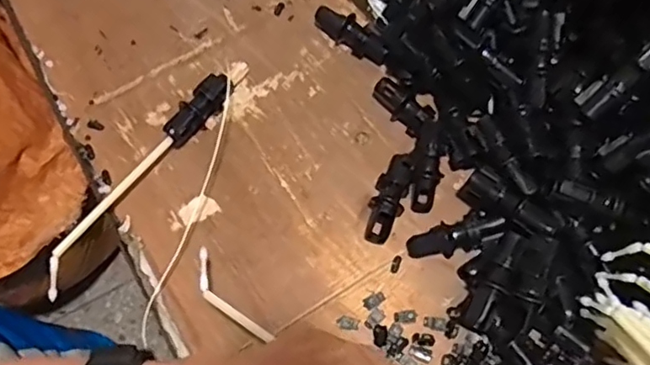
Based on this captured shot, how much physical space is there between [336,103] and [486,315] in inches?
8.00

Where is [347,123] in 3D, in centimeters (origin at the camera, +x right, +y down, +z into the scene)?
(1.8, -4.6, 47.7)

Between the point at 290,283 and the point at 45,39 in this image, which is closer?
the point at 290,283

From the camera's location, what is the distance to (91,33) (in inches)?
19.70

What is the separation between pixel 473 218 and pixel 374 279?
8.2 cm

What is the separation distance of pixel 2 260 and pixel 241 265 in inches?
16.86

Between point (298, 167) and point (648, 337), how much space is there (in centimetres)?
25.9

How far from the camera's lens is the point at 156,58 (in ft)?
1.625

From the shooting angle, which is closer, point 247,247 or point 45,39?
point 247,247

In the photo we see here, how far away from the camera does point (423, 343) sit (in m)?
0.407

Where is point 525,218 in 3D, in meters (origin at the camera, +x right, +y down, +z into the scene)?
(0.133, 0.024, 0.396)

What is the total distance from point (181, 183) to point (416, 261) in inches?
7.33

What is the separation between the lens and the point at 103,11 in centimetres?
50.9

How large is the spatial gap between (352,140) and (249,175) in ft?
0.277

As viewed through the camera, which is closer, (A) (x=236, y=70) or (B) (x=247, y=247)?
(B) (x=247, y=247)

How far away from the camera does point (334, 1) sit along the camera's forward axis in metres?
0.516

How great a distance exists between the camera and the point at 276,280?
0.427 m

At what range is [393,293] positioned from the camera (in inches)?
16.60

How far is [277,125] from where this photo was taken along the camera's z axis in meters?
0.474

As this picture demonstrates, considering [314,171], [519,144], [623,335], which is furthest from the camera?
[314,171]

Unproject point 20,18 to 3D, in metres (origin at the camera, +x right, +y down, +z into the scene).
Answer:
(-0.260, -0.139, 0.518)

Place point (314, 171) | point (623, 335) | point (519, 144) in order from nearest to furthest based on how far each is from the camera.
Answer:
point (623, 335) → point (519, 144) → point (314, 171)

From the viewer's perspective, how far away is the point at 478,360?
1.310ft
